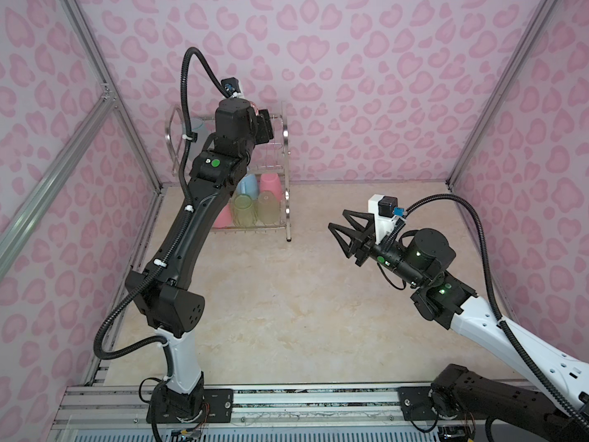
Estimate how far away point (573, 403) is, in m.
0.399
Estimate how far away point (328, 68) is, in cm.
92.7
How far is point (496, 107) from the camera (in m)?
0.985
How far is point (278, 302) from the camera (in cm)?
91.9
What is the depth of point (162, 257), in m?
0.483
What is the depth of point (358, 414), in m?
0.738
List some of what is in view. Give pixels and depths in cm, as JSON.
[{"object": "left aluminium frame beam", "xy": [107, 101], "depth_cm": 90.7}, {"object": "aluminium base rail", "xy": [281, 409], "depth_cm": 75.1}]
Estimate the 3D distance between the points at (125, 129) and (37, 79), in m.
0.335
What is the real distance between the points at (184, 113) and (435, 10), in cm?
73.3
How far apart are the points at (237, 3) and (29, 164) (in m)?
0.626
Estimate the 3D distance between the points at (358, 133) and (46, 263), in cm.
98.2
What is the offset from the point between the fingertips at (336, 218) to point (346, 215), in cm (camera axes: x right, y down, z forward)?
2.4, -0.6, 1.2
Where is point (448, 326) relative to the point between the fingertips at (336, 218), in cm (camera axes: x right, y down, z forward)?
17.5, 18.5, -13.1
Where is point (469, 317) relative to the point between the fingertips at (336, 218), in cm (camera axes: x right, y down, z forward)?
19.1, 15.6, -16.6
